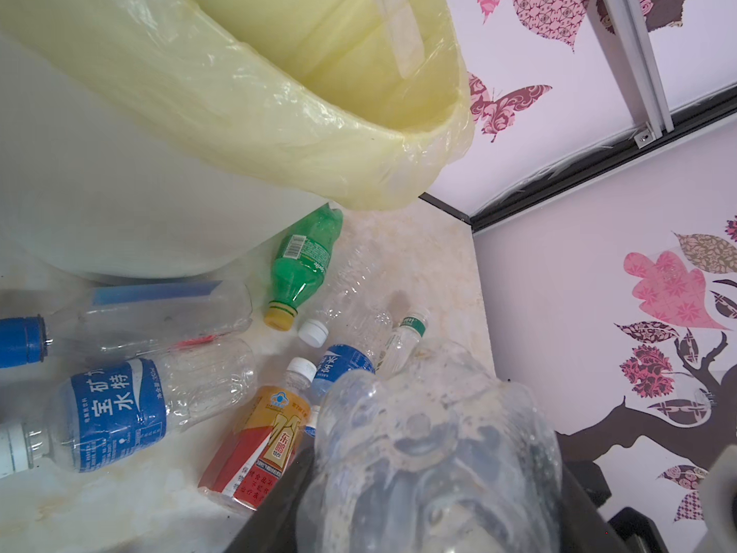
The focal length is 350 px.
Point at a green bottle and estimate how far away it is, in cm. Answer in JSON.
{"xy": [302, 258], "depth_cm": 39.1}
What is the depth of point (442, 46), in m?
0.265
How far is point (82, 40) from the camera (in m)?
0.102
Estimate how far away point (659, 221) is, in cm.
65.4
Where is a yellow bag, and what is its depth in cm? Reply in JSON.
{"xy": [240, 64], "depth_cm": 11.2}
